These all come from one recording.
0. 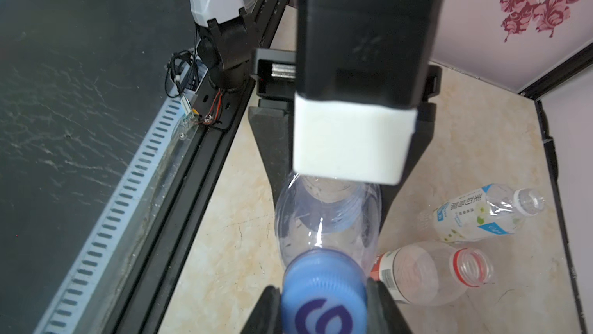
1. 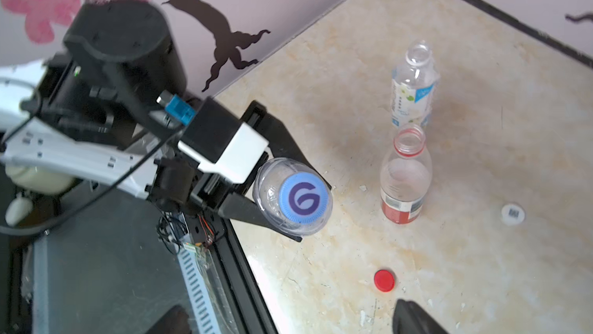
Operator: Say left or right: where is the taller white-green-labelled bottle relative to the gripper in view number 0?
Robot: Right.
